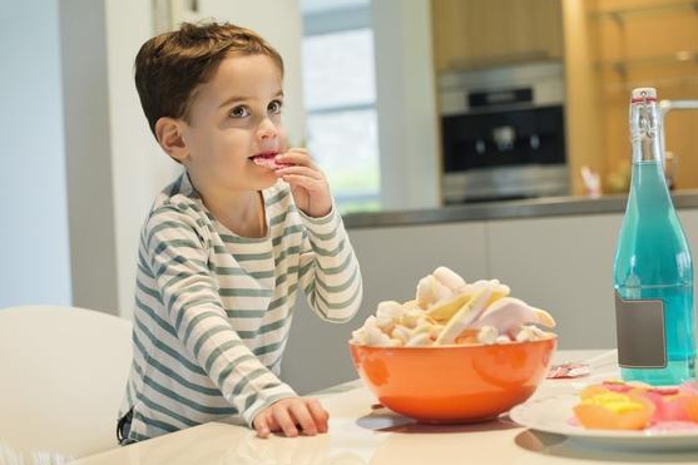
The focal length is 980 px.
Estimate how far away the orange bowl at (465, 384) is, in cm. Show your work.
Opposite edges: (349, 350), (557, 344)
Physical span ≈ 18.2 cm
Apparent span = √((557 - 349)² + (350 - 344)²) = 208 px
Depth = focal length · physical span / apparent span = 980 · 18.2 / 208 = 85.8 cm
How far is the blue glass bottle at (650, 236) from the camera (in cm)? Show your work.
Opposite edges: (642, 87), (659, 386)
Physical span ≈ 29.2 cm
Apparent span = √((659 - 642)² + (386 - 87)²) = 299 px
Depth = focal length · physical span / apparent span = 980 · 29.2 / 299 = 95.7 cm
